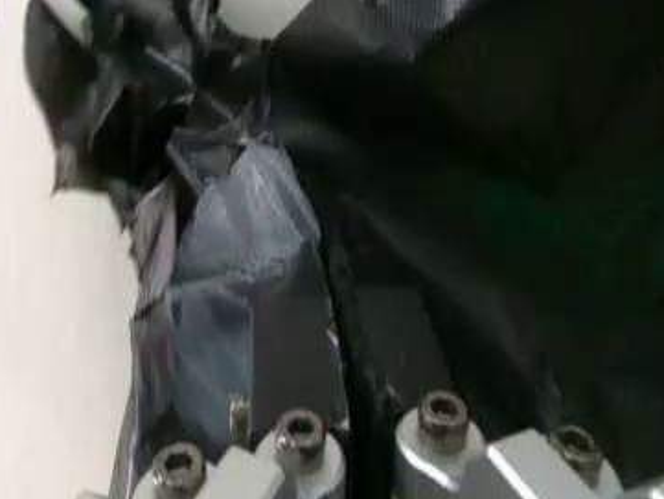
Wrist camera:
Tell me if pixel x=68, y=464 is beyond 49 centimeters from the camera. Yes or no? no
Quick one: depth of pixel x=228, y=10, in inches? approx. 7.5 inches
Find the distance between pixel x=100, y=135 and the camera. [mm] approx. 157 millimeters
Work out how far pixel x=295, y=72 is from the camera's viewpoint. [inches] approx. 5.7 inches
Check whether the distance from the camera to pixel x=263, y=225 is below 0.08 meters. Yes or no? no
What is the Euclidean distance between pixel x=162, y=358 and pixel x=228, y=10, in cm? approx. 9.8 centimeters
